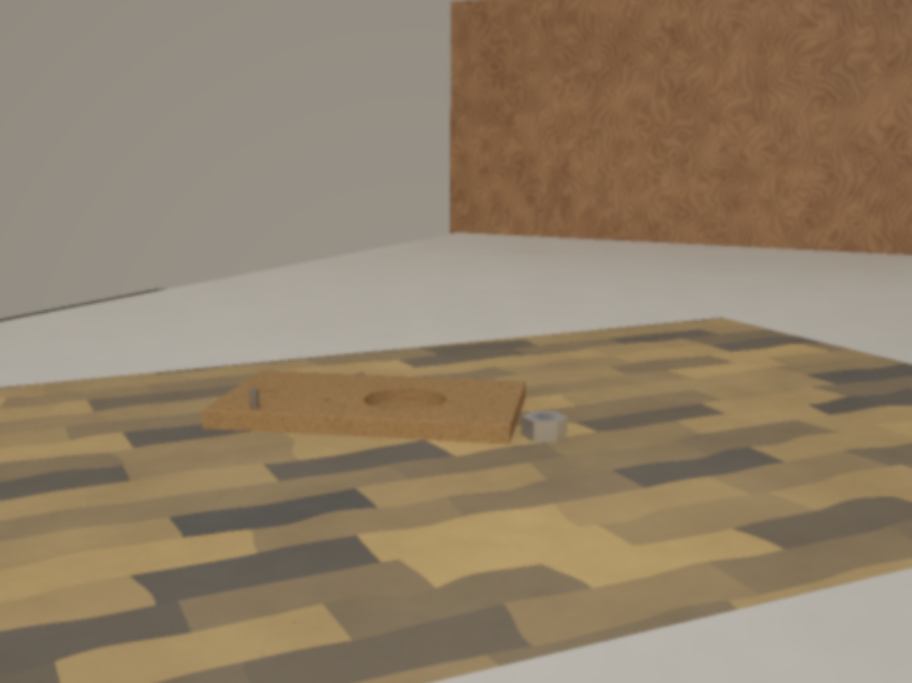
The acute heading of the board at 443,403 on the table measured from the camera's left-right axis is 9°.
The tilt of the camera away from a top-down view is 78°.
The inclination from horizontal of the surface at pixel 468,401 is 0°.
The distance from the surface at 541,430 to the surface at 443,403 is 3 inches.
